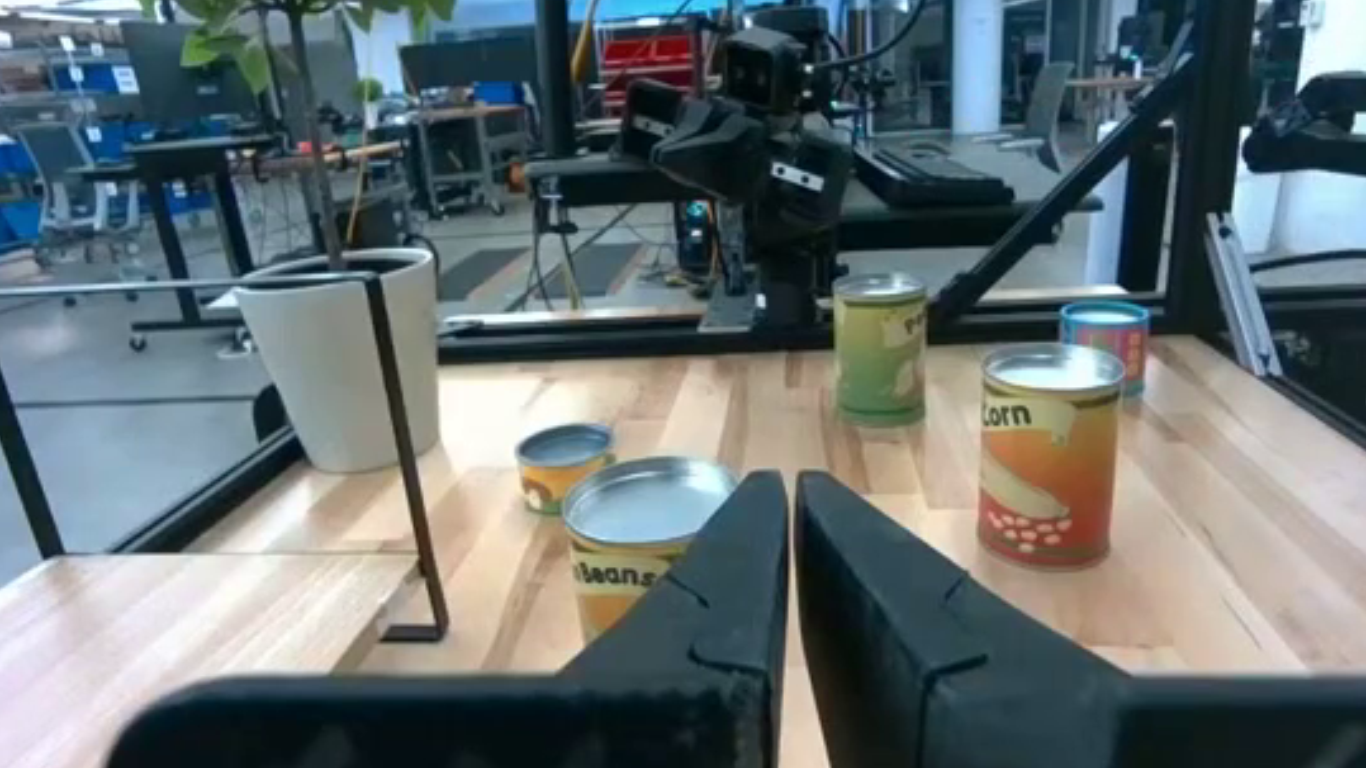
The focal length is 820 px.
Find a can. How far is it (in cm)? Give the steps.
Pixel: (1053, 381)
Edge pixels: (982, 452), (1113, 460)
Size in the image = sqrt((1113 - 982)**2 + (460 - 452)**2) = 131 px
Physical size ~ 6.1 cm
Depth = focal length * physical size / size in the image = 820 * 6.1 / 131 = 38.2 cm
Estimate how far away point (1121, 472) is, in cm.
50.6
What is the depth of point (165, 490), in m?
2.66
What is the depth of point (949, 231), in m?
1.11
